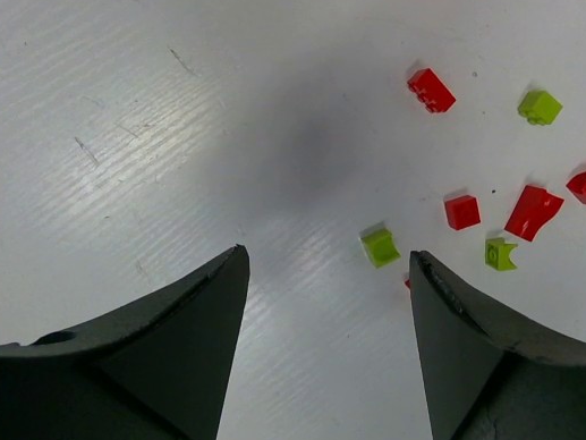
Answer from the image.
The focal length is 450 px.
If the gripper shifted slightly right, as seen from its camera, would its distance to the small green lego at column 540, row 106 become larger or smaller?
smaller
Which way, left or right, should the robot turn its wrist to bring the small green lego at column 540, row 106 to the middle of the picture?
right
